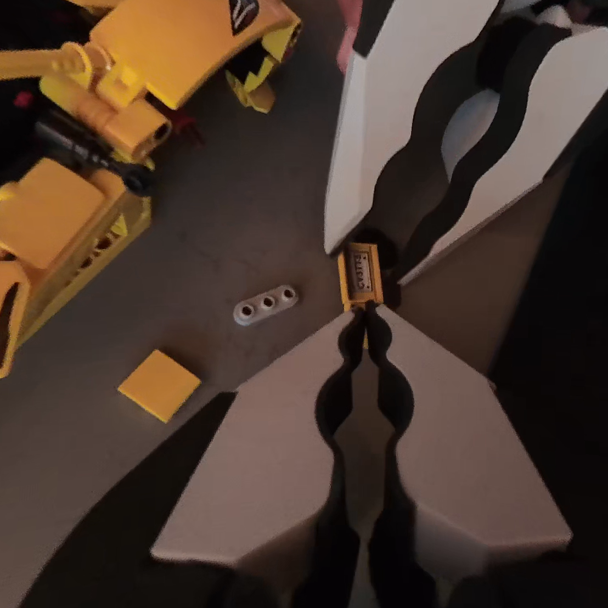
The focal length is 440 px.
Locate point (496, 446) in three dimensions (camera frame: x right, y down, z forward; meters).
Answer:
(0.036, 0.027, 0.075)

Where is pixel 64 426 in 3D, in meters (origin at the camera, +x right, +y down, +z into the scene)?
(-0.066, 0.036, 0.135)

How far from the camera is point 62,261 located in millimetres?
115

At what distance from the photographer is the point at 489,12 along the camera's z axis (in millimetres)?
120

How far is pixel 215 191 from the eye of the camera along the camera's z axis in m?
0.170

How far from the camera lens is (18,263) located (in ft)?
0.359

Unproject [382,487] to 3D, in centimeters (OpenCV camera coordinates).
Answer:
(2.9, 6.7, 15.1)

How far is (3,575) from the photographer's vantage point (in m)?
0.120

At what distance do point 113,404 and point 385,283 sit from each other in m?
0.102

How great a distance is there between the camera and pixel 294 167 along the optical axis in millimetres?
183

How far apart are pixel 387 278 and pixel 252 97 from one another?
0.083m

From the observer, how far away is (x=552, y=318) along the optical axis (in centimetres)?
17.6

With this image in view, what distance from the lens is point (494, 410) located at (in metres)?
0.084

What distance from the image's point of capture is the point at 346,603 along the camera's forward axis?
0.444 ft

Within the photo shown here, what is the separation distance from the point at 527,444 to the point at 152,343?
0.378 feet
